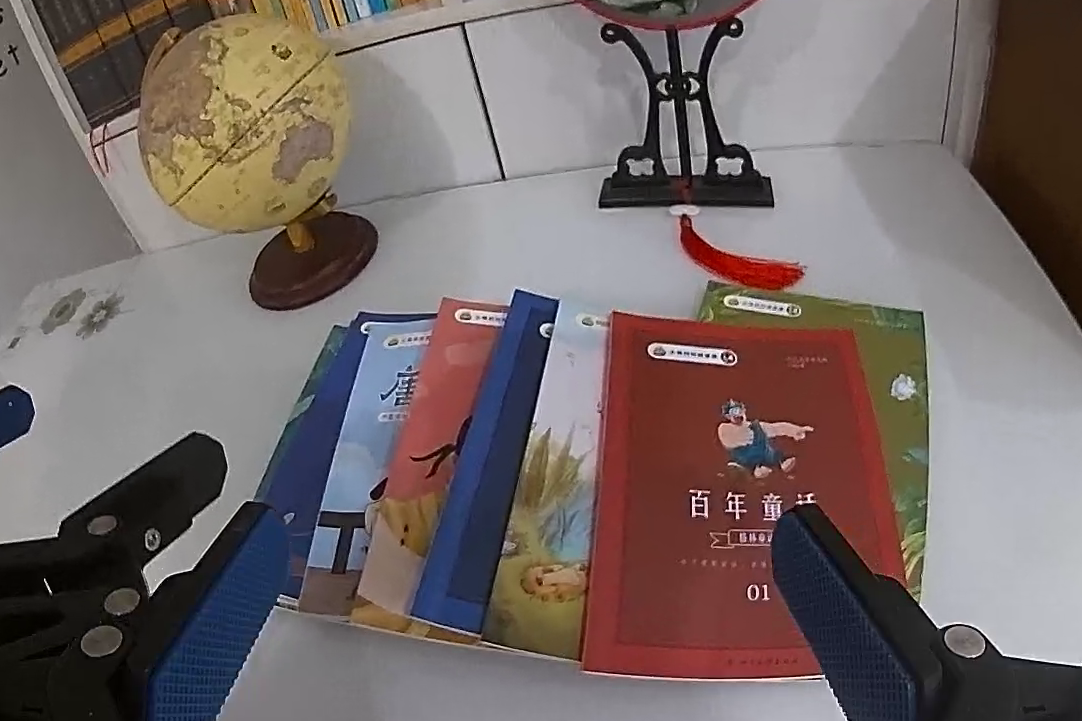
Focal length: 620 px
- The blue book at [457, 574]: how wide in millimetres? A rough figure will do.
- approx. 34mm
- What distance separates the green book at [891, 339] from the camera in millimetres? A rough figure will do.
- approx. 382mm
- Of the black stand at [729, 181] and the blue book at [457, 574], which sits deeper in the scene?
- the black stand
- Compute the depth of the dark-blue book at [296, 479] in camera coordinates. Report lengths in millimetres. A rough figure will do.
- approx. 368mm
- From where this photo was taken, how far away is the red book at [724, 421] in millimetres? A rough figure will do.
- approx. 347mm
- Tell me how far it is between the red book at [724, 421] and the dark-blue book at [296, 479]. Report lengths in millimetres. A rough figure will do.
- approx. 266mm
